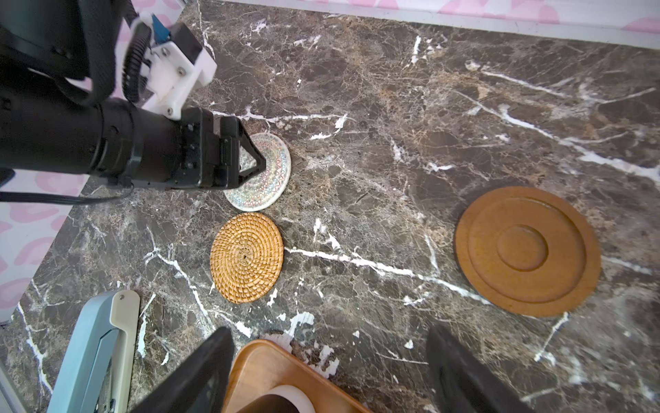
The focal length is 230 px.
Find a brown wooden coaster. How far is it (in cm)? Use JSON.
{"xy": [528, 250], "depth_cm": 21.2}
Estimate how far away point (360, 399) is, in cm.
22.9
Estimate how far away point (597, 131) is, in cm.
22.4
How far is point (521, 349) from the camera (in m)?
0.203
